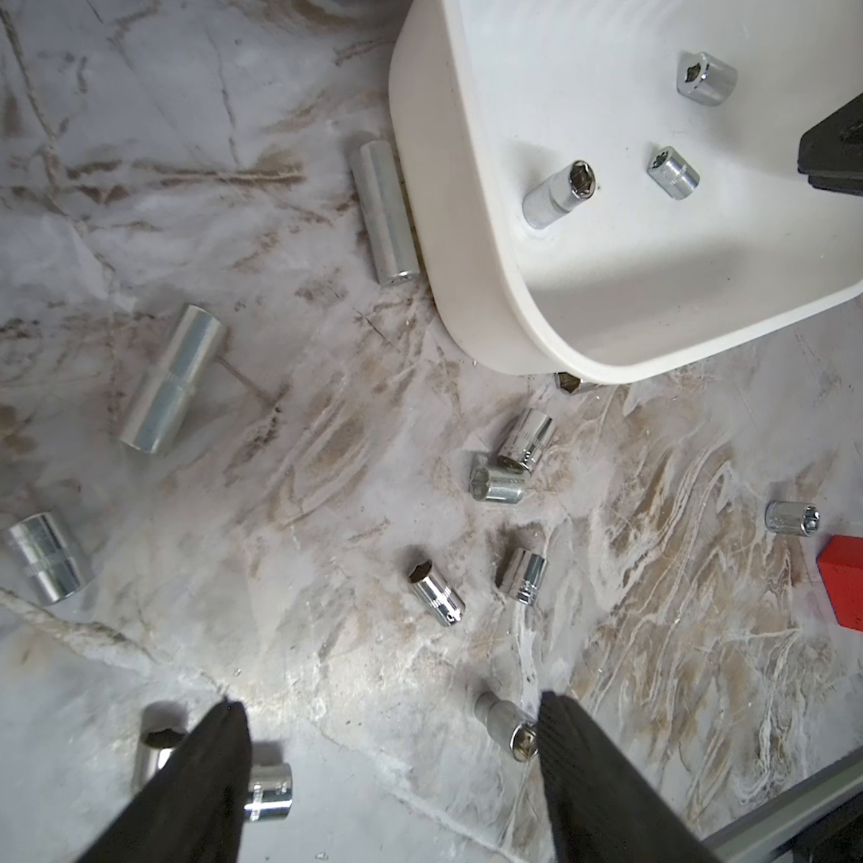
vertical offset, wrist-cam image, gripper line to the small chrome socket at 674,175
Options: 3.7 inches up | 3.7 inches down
3.7 inches up
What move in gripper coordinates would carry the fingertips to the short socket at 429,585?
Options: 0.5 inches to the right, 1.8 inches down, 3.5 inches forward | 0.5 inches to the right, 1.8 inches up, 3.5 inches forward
0.5 inches to the right, 1.8 inches down, 3.5 inches forward
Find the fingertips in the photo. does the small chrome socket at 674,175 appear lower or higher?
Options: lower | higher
higher
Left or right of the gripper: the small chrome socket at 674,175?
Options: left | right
right
